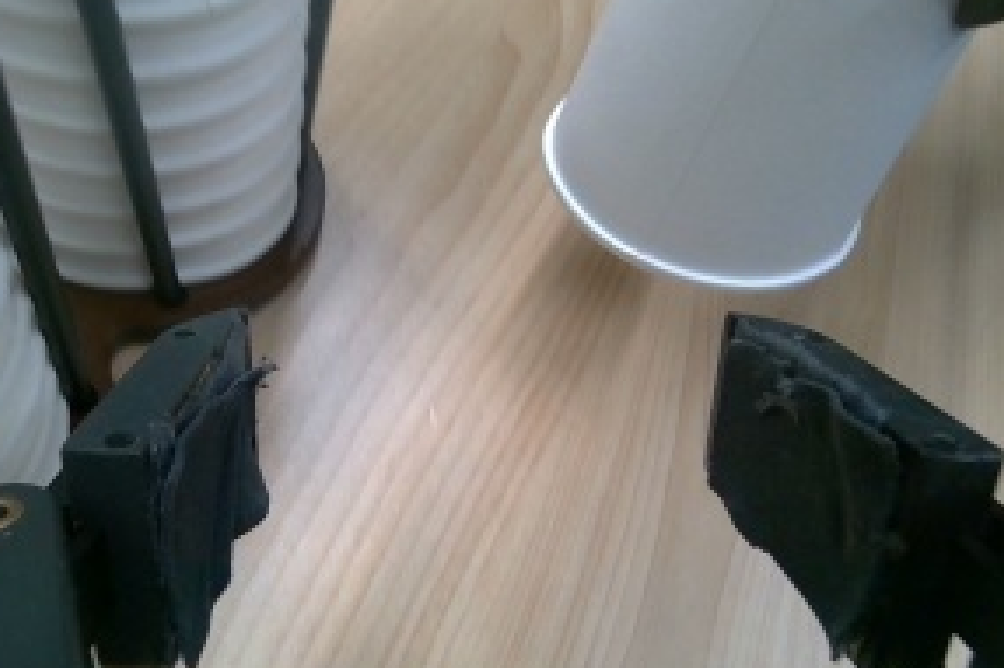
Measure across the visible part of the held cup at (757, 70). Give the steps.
True size ≈ 7.5 cm
Edges: (610, 0), (903, 141)
Size in pixels = sqrt((903 - 610)^2 + (141 - 0)^2) = 325 px
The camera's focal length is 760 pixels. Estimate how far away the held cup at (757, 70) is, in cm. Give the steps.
Depth = focal length * true size / size in pixels = 760 * 7.5 / 325 = 17.5 cm
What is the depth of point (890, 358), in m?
0.257
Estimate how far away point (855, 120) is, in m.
0.165
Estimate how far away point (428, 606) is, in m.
0.187
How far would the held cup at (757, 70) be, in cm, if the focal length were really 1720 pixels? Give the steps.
Depth = focal length * true size / size in pixels = 1720 * 7.5 / 325 = 39.7 cm
